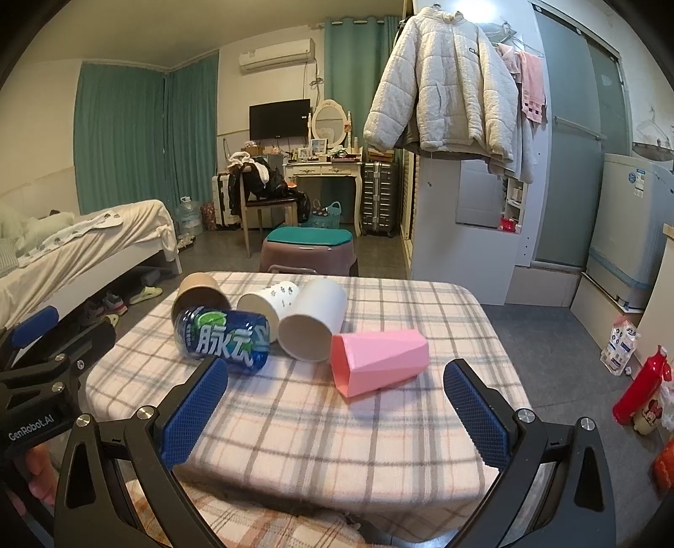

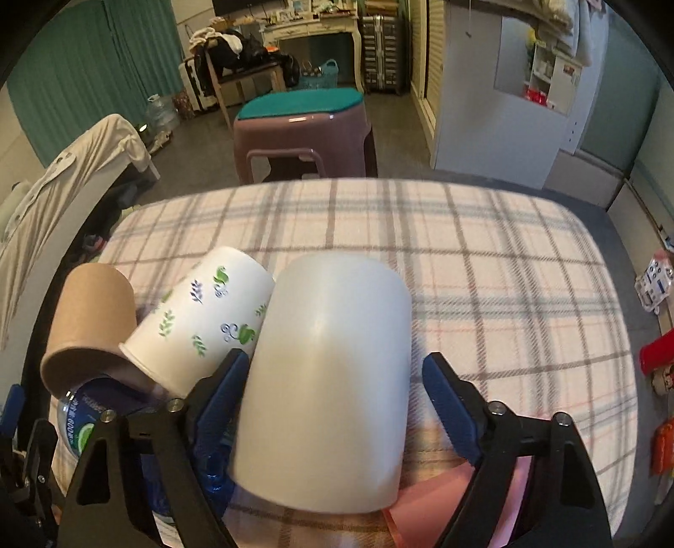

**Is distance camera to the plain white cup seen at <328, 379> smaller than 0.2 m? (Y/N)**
Y

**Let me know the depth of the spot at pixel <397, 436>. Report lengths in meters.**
0.083

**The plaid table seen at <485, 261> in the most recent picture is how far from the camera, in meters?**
0.173

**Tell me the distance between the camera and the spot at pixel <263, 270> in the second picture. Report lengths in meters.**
0.139

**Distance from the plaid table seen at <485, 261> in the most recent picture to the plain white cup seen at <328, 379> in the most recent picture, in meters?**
0.153

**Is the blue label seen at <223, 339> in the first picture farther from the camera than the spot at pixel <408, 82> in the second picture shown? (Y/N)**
N

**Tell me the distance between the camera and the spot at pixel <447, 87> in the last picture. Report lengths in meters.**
0.685

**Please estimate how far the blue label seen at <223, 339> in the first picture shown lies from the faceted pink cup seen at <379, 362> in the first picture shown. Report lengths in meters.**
0.166

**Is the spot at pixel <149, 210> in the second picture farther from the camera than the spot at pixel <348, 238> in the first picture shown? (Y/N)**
N

